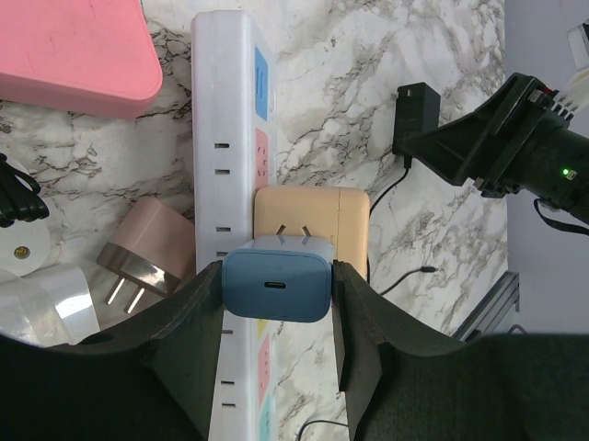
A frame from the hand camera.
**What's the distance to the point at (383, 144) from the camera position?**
38.2 cm

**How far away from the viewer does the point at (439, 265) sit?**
50.3 cm

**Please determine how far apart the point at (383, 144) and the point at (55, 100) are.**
30.2 cm

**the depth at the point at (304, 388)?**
33.0 cm

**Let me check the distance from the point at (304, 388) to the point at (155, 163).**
23.7 cm

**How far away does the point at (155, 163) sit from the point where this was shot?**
21.8 cm

